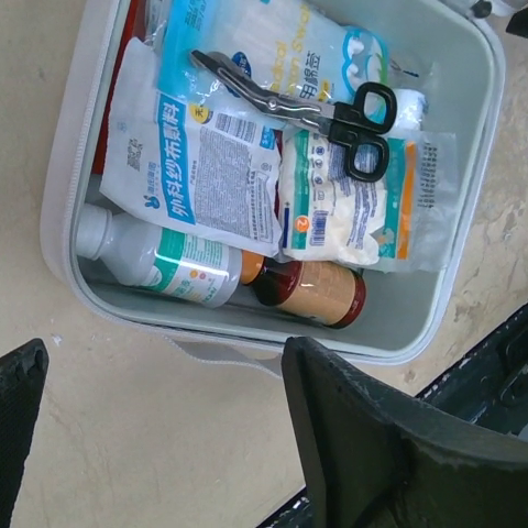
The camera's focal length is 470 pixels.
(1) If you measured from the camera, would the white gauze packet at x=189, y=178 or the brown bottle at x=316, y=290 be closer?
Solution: It looks like the white gauze packet is nearer.
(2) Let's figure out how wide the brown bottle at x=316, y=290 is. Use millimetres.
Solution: Probably around 35 millimetres.
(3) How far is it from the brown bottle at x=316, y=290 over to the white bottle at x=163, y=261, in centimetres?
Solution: Best guess: 11 centimetres.
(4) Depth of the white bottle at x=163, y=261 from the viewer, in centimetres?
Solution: Somewhere near 26 centimetres.
